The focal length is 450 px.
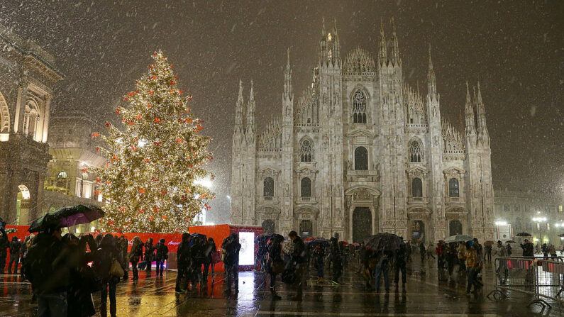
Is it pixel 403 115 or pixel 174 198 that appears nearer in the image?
pixel 174 198

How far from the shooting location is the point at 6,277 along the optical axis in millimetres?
15164

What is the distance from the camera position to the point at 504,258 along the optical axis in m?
11.4

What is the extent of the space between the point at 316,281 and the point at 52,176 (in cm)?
3954

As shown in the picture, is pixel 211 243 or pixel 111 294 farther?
pixel 211 243

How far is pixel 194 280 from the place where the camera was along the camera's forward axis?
40.1 feet

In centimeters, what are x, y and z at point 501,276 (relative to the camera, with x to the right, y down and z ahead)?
(596, 320, 1210)

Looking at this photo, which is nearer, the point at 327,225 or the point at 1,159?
the point at 1,159

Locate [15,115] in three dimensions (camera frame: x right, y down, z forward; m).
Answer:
(-15.81, -2.57, 26.45)

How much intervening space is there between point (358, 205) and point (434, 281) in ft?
89.4

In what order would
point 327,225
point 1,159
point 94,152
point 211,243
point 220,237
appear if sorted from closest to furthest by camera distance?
point 211,243, point 220,237, point 1,159, point 327,225, point 94,152

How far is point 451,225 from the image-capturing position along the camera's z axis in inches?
1721

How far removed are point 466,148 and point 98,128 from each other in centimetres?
4300

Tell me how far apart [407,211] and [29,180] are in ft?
105

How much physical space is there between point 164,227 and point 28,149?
13110 millimetres

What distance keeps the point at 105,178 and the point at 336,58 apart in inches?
1186

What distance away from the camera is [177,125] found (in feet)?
67.8

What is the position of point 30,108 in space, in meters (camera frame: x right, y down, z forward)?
(-16.26, -3.26, 28.83)

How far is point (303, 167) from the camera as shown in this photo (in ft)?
143

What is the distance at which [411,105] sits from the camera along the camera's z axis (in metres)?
45.1

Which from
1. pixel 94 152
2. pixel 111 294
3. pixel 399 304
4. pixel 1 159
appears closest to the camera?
pixel 111 294

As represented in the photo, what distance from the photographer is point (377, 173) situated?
144 feet

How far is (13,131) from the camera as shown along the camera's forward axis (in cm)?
2633
